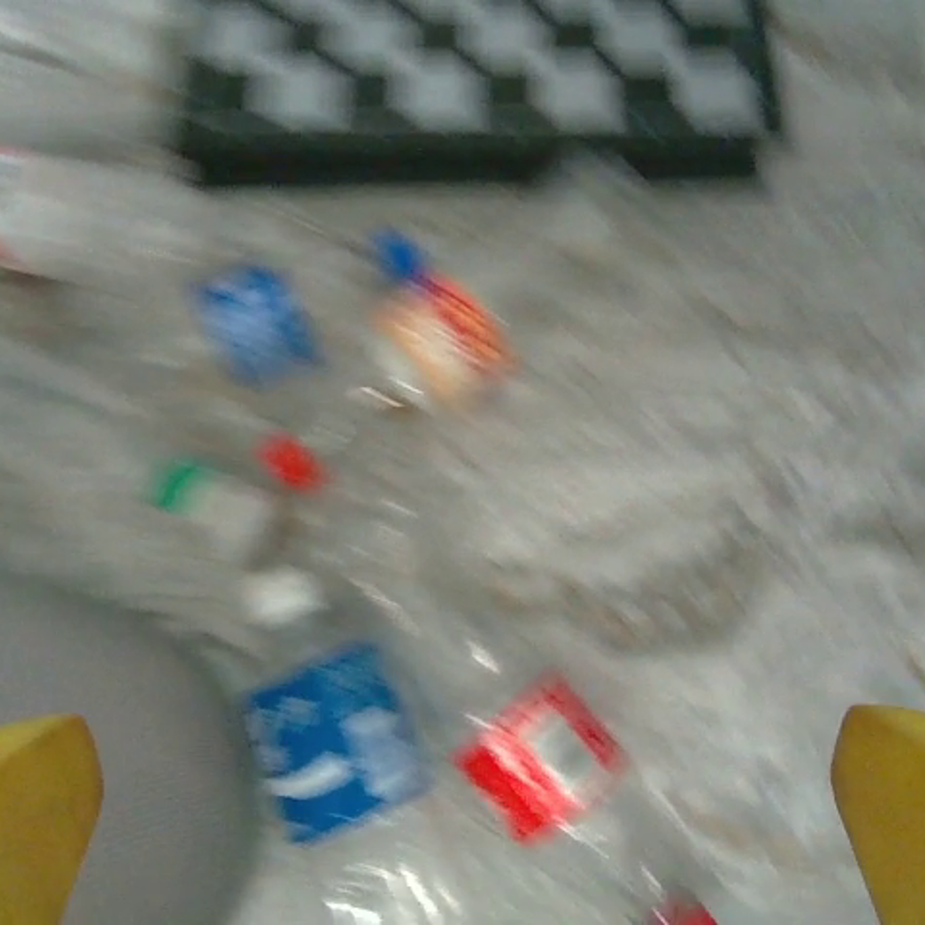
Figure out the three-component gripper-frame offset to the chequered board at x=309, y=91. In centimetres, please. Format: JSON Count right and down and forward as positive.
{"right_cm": -8.5, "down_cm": -8.2, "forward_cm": 40.8}
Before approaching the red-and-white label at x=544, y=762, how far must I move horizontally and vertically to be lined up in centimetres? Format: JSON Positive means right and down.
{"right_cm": 3.4, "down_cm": 17.1}
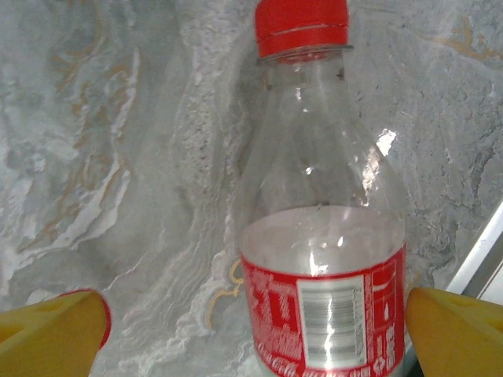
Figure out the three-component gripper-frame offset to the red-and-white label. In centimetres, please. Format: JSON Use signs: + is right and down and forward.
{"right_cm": 2.2, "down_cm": 0.7, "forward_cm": -0.2}
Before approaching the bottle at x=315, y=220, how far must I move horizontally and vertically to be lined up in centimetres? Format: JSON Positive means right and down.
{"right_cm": 1.9, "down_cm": -2.2}
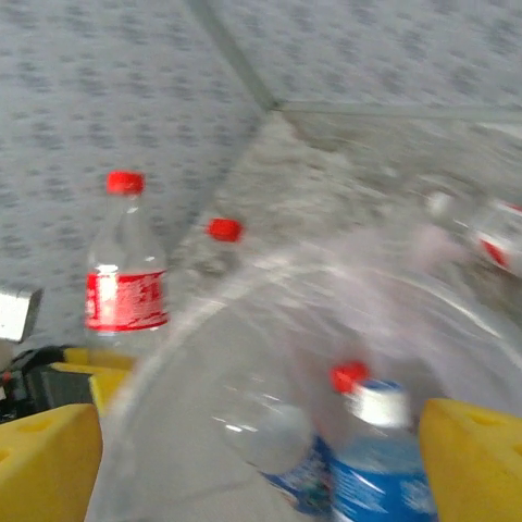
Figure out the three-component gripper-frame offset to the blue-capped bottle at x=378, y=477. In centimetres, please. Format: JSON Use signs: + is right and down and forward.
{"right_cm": 7.1, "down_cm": 14.8, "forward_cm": 10.0}
